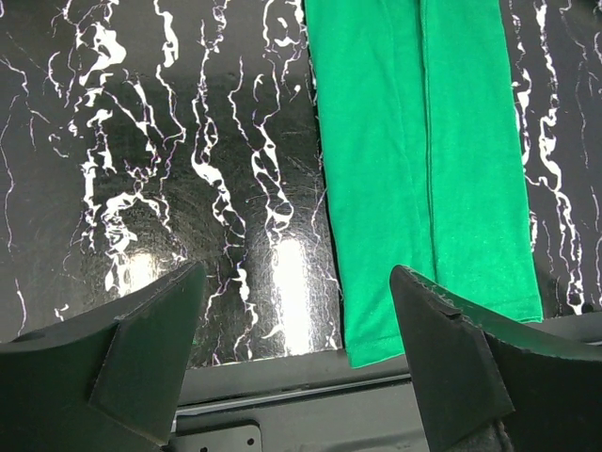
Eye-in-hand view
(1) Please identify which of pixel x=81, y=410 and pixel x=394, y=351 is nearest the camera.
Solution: pixel x=81, y=410
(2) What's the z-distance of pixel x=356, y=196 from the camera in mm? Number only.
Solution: 360
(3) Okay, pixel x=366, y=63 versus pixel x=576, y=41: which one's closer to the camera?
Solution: pixel x=366, y=63
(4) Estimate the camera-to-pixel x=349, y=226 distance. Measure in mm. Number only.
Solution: 357
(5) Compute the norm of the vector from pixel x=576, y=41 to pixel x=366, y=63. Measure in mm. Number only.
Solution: 285
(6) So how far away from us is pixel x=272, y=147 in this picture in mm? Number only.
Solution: 351
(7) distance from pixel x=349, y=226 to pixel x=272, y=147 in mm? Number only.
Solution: 106
